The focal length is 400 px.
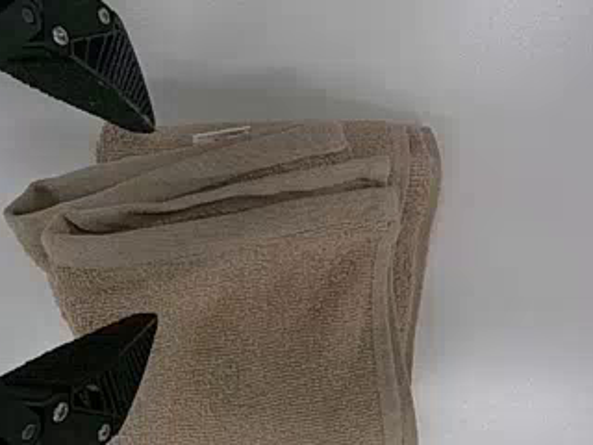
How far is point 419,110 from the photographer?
0.737 feet

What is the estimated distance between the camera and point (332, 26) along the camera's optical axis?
0.215m

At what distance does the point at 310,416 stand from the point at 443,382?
9.6 centimetres

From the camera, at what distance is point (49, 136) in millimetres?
232

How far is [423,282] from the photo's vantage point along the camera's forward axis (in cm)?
24.8

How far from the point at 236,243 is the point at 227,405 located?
0.311 ft

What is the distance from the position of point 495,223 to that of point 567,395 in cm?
13.7

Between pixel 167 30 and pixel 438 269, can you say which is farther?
pixel 438 269

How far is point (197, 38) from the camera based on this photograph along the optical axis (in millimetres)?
218

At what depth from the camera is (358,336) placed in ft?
0.773

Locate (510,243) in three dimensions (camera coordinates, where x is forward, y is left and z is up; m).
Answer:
(0.242, -0.132, -0.013)

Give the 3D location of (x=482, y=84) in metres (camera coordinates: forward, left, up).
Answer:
(0.221, -0.104, 0.078)

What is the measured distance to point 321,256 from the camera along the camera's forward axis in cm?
22.6

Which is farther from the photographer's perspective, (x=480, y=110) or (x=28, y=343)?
(x=28, y=343)

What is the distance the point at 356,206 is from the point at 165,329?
0.407ft

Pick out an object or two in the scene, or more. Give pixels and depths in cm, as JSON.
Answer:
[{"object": "towel", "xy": [254, 314], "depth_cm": 23.1}]

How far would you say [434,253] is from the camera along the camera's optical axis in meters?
0.244
